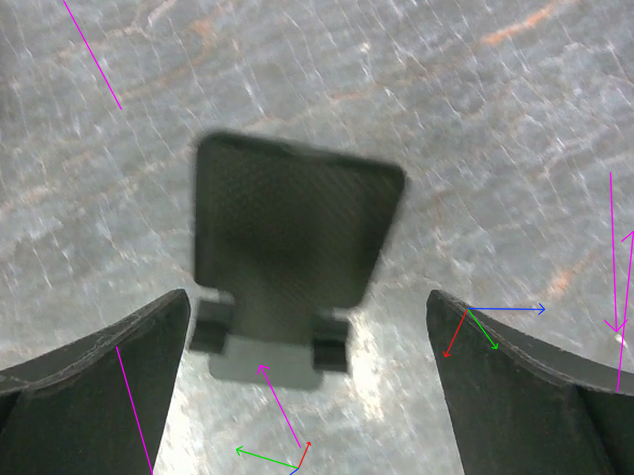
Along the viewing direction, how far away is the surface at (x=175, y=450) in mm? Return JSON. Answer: {"value_mm": 252}
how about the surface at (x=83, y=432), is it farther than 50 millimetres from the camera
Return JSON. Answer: {"value": true}
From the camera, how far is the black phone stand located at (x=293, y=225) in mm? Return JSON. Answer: {"value_mm": 126}
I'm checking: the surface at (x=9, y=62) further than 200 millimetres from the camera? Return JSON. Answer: {"value": true}
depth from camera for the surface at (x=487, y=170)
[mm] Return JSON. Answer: {"value_mm": 278}
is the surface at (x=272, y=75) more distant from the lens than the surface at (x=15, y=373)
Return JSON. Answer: {"value": true}
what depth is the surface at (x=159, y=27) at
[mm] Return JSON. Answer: {"value_mm": 266}
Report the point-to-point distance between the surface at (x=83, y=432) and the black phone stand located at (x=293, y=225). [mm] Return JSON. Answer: {"value_mm": 72}
